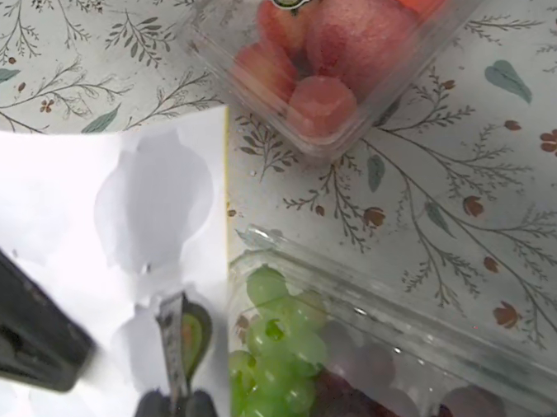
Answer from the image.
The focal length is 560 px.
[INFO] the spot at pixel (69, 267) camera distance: 3.6 inches.
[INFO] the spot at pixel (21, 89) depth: 16.1 inches.
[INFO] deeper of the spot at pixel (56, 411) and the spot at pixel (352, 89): The spot at pixel (352, 89).
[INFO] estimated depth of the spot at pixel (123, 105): 15.4 inches.
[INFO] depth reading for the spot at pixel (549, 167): 13.6 inches.
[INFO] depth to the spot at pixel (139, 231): 3.5 inches.
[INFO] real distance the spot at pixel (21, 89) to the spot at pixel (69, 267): 14.6 inches.
